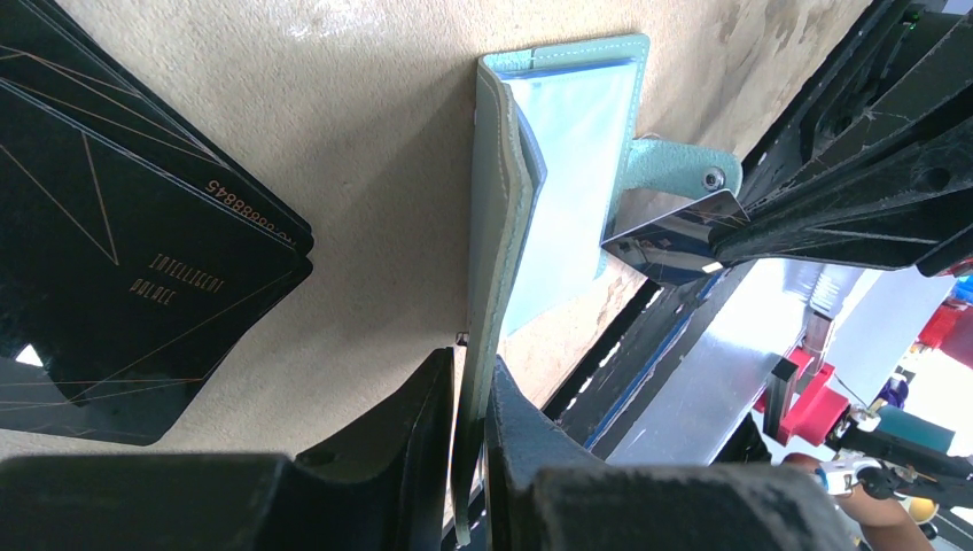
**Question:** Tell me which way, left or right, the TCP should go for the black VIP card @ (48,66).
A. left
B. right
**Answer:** A

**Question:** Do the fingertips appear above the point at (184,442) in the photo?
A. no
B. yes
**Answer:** B

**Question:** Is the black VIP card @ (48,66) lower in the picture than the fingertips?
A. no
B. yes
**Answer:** A

